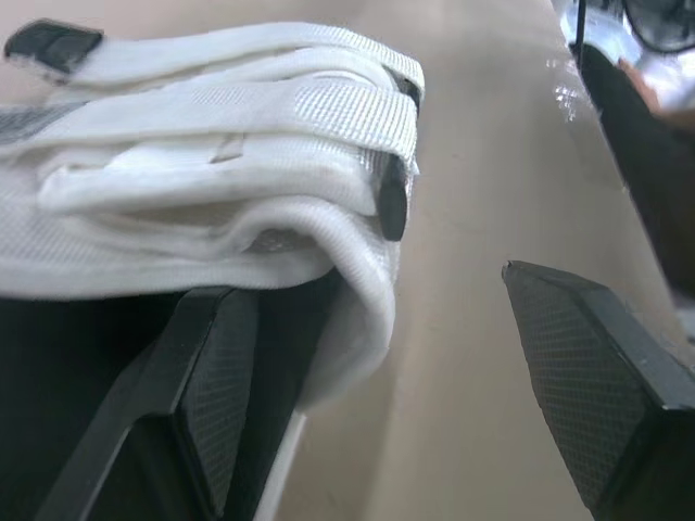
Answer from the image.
Is the spot at pixel [533, 111] in front of the spot at pixel [373, 465], as seen from the camera? Reply YES or NO.
NO

Which is further off, the spot at pixel [487, 165] or the spot at pixel [236, 211]?
spot at pixel [487, 165]

What depth would a depth sensor at the camera report for the spot at pixel [604, 238]? (in inches) Just the number.
7.5

Measure how far the spot at pixel [604, 238] and the spot at pixel [236, 211] are from each other. (in inches) Just the number.
6.8

Camera-wise, the spot at pixel [553, 134] or the spot at pixel [383, 421], which is closer?
spot at pixel [383, 421]

